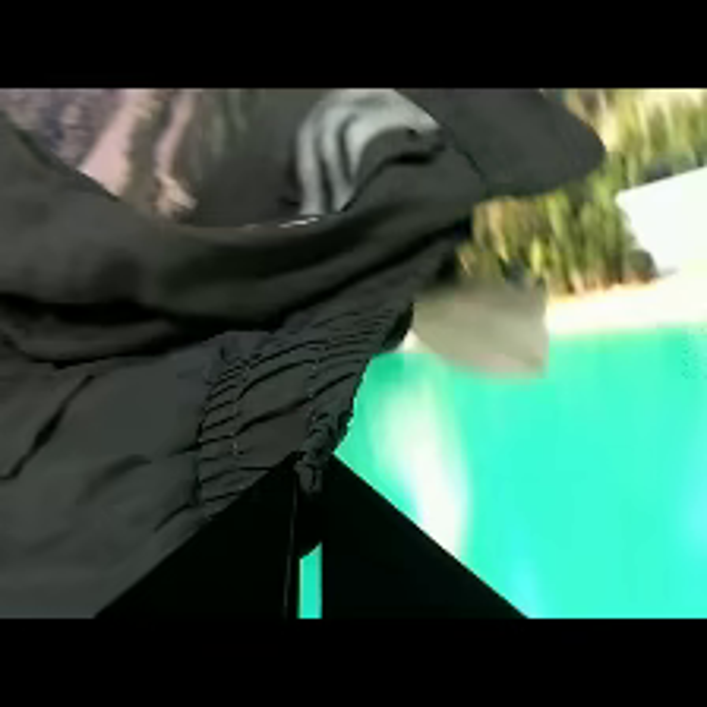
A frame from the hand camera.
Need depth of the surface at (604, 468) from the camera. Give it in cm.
Roughly 27.6 centimeters.
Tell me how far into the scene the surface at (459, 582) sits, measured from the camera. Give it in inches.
Roughly 6.0 inches.
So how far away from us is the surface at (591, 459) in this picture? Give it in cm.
Roughly 27.7 centimeters.
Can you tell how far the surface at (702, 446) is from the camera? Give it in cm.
Roughly 26.9 centimeters.
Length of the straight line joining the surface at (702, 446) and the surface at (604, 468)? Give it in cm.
Roughly 3.5 centimeters.
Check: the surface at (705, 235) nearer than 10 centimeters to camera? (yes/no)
No.
